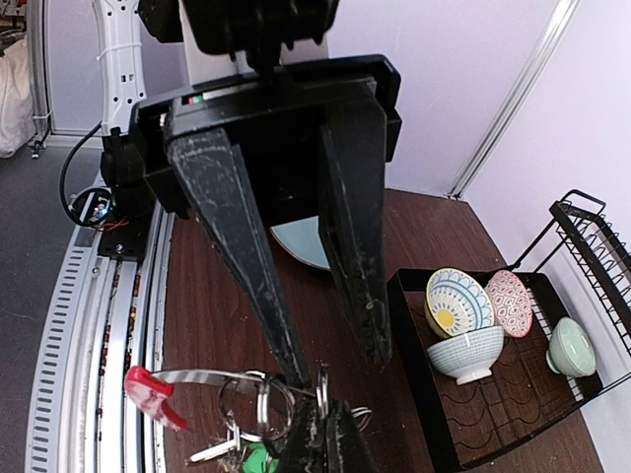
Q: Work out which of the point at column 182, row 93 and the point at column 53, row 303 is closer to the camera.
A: The point at column 182, row 93
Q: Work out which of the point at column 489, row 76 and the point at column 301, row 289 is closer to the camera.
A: The point at column 301, row 289
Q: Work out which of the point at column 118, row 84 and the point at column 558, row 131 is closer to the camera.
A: The point at column 118, row 84
